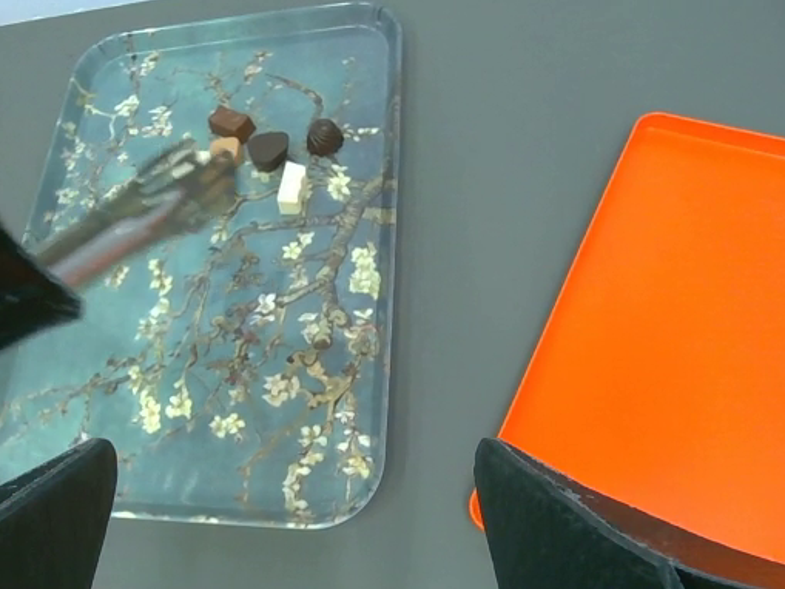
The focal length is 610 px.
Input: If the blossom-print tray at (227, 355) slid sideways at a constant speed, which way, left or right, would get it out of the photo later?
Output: Right
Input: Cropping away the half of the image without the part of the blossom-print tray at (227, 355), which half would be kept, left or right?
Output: Left
